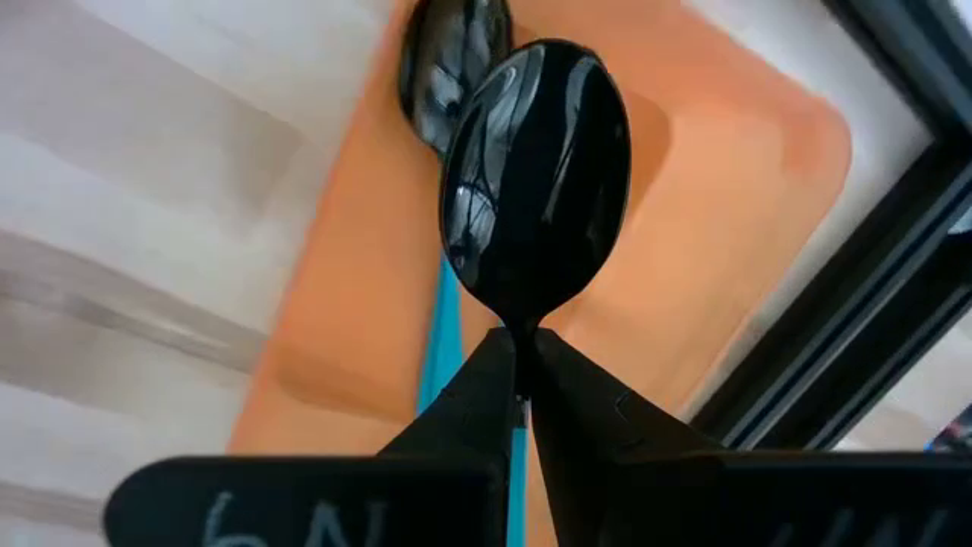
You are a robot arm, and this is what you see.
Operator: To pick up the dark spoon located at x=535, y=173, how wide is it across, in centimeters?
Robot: 3.3
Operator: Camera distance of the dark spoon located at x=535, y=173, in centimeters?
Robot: 8.4
